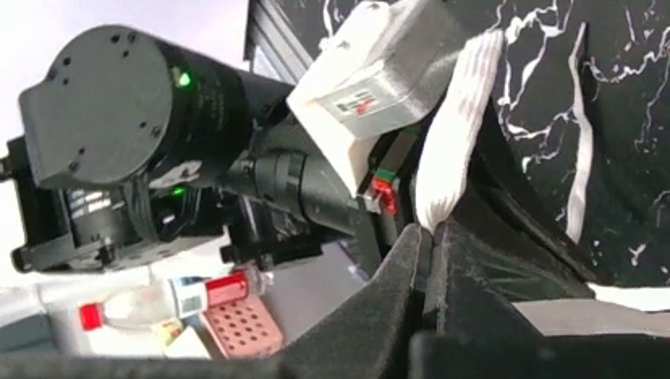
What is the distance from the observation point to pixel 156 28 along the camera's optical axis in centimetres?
79.9

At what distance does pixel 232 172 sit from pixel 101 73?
0.066m

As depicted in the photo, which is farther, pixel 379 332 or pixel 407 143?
pixel 407 143

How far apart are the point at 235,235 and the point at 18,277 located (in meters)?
0.204

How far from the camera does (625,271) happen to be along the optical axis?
0.387 m

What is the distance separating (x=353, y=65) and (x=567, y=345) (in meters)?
0.194

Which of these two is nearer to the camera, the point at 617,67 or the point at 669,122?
the point at 669,122

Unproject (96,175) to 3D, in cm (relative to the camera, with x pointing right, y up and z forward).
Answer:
(-8.0, 0.5, 26.0)

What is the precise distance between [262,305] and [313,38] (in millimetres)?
424

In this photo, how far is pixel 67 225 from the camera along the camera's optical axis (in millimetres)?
356

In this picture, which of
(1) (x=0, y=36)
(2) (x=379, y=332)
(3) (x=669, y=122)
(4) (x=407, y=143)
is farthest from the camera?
(1) (x=0, y=36)

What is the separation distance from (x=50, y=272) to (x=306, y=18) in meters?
0.427

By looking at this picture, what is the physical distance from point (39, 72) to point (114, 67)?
57.1 cm

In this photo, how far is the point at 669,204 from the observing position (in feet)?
1.141

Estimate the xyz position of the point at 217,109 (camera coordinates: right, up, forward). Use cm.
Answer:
(-4.2, 3.0, 27.2)

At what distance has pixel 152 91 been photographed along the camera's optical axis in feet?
0.829

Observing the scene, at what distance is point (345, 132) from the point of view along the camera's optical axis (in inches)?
9.73

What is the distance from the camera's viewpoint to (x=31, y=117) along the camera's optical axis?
0.274 m

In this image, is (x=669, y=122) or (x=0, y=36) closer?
(x=669, y=122)

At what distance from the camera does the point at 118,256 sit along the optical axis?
35.5 centimetres

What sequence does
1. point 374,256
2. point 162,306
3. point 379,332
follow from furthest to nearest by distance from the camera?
point 162,306
point 374,256
point 379,332

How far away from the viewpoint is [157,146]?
0.251m

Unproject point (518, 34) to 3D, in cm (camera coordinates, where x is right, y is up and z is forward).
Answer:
(11.6, 9.8, 42.9)
